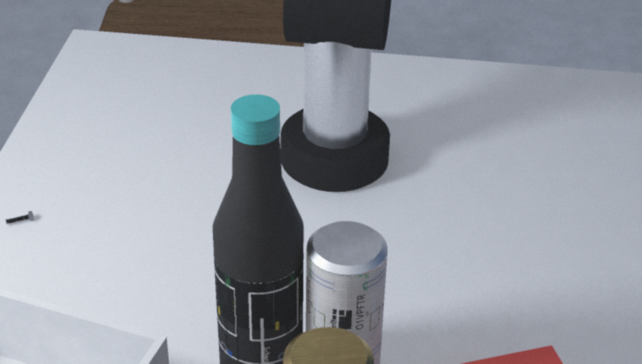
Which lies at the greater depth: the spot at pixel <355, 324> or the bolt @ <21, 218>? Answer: the bolt @ <21, 218>
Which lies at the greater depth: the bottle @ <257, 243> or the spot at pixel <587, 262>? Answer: the spot at pixel <587, 262>
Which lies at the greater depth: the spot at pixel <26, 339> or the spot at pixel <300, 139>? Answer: the spot at pixel <300, 139>
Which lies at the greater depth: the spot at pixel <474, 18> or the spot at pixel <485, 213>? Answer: the spot at pixel <474, 18>
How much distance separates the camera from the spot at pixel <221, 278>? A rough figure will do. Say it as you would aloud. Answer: seventy-five centimetres
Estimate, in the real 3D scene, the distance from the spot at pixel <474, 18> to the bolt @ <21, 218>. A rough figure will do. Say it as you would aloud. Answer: two hundred six centimetres
